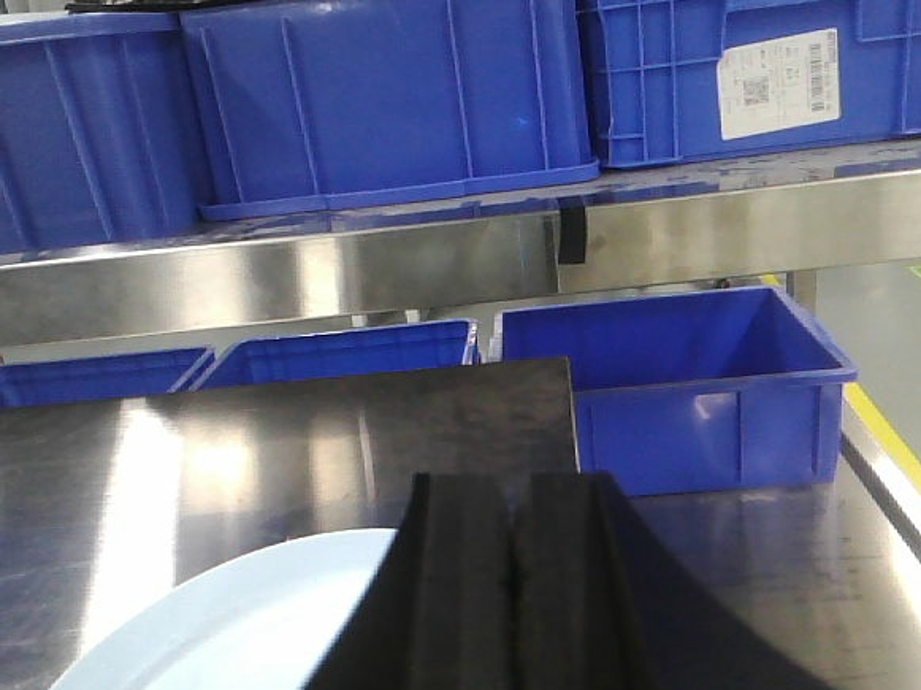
Q1. Any idea how wide the white barcode label is in inches?
A1. 3.9 inches

Q2. Can you tell how far the white barcode label is from the camera in inches?
A2. 25.8 inches

